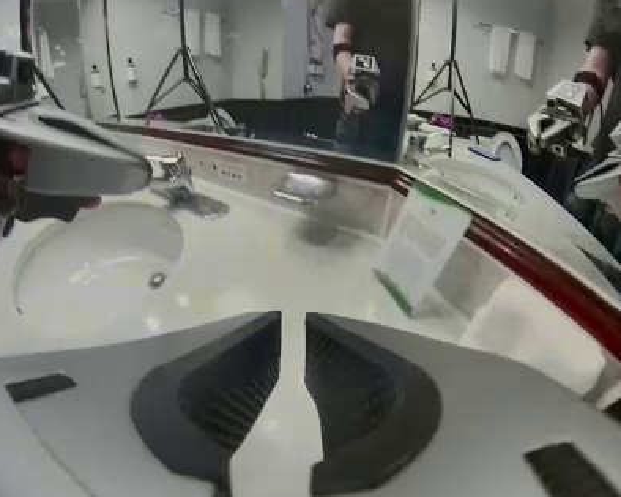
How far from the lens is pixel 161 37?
1051 millimetres

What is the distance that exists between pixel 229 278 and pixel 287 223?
168 mm

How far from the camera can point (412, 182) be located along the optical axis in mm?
319

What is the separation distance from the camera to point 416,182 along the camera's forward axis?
0.287 meters

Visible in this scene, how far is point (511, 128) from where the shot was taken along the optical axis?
1489mm

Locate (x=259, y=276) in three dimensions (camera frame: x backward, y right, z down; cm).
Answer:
(-35.2, -7.5, 4.3)

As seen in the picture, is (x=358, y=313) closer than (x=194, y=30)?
Yes

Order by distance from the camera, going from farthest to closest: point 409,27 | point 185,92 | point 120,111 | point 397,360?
point 185,92 > point 120,111 > point 409,27 > point 397,360

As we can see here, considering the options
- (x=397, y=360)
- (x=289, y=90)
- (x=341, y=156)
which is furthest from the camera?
(x=289, y=90)

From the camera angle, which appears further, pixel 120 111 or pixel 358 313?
pixel 120 111

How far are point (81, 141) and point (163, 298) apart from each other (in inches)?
9.88

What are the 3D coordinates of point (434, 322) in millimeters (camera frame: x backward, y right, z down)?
(-289, 155, 99)

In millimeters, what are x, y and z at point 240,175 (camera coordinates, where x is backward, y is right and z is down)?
(-511, -162, -163)

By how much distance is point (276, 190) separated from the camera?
38.5 centimetres

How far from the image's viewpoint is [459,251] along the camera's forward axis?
27.3 cm

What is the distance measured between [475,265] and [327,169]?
10.74 inches

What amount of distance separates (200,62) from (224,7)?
588mm

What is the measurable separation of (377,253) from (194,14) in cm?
218.6

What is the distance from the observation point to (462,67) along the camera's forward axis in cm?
134.2

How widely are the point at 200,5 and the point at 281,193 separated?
211.7 cm

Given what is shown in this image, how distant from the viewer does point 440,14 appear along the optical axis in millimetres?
1121

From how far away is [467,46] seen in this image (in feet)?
4.025
